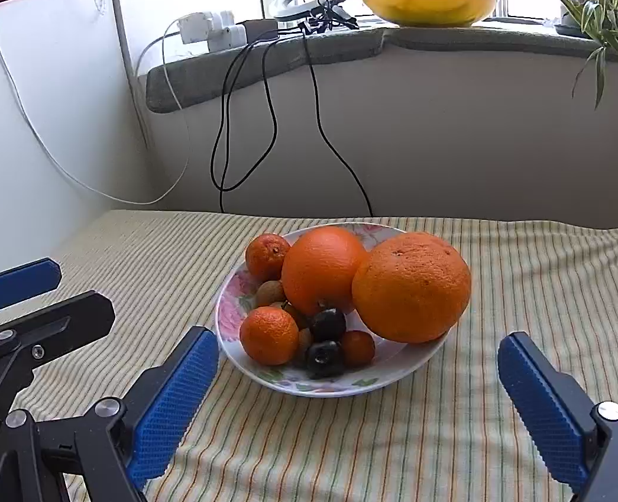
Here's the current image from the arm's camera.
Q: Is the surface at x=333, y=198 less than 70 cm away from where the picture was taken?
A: yes
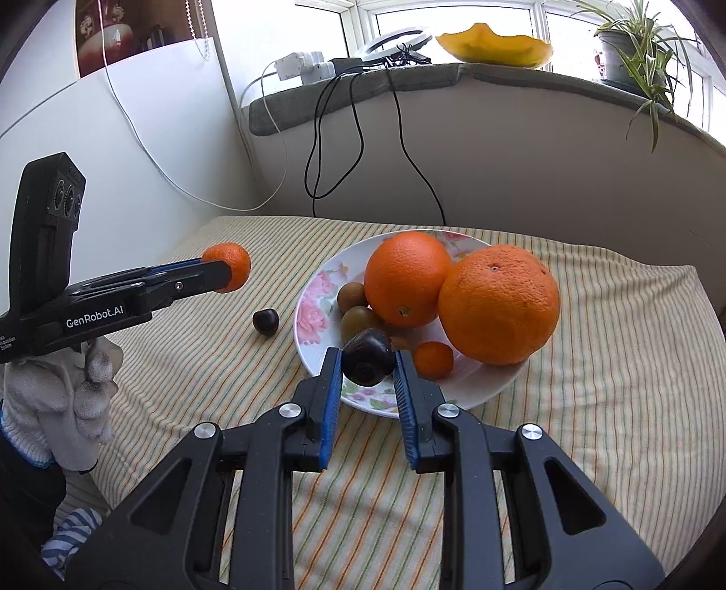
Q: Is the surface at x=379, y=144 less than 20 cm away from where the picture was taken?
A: no
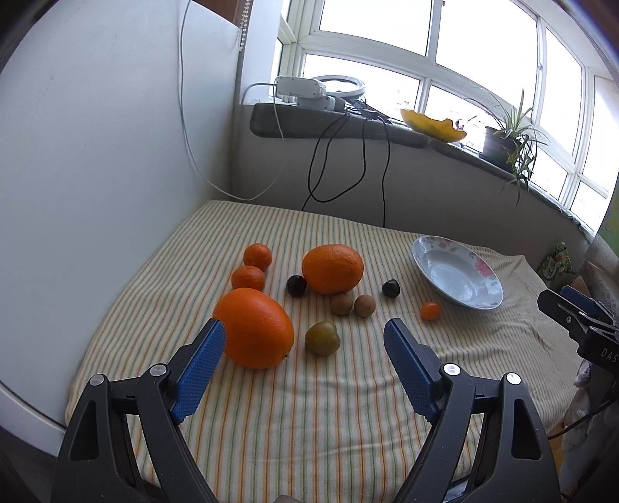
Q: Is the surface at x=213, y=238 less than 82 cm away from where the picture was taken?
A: yes
